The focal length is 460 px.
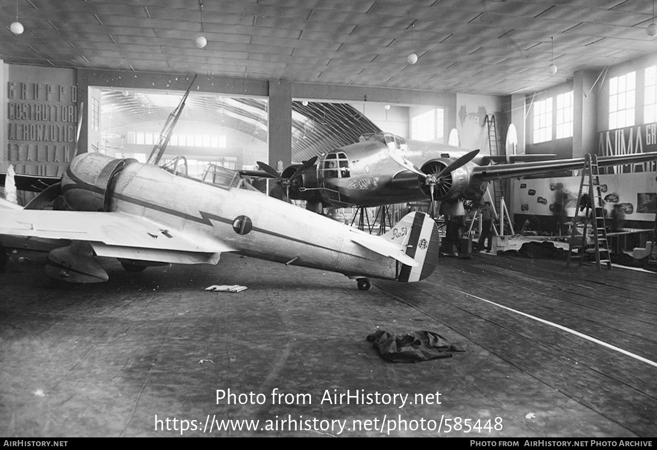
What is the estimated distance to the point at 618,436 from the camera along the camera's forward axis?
2.58 meters

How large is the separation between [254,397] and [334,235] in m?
3.74

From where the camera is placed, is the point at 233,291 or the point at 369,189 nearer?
the point at 233,291

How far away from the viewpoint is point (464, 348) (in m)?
4.17

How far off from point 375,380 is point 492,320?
2.47m

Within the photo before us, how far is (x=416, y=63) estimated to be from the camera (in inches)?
612

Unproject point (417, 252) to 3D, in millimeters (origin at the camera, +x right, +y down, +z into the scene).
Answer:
(1286, 396, 6590)

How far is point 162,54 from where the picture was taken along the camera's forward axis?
14680 millimetres

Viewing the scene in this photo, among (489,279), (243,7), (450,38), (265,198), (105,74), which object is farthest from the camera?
(105,74)

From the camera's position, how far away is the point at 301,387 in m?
3.21

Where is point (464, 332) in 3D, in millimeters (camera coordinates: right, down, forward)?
(1421, 1131, 4781)

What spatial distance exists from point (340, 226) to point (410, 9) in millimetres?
7109

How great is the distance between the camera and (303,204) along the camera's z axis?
2511 cm

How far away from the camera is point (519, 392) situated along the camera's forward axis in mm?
3197

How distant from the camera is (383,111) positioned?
2748 centimetres

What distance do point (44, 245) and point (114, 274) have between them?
146 centimetres

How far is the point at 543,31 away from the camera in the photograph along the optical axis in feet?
40.8

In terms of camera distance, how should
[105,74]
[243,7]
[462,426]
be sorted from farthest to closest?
[105,74] → [243,7] → [462,426]

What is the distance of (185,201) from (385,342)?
13.7 feet

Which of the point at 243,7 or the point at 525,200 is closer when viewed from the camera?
the point at 243,7

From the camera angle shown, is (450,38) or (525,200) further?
(525,200)

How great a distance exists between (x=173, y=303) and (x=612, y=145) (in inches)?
616

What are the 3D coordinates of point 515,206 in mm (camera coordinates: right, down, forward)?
(8035, -800, 19594)
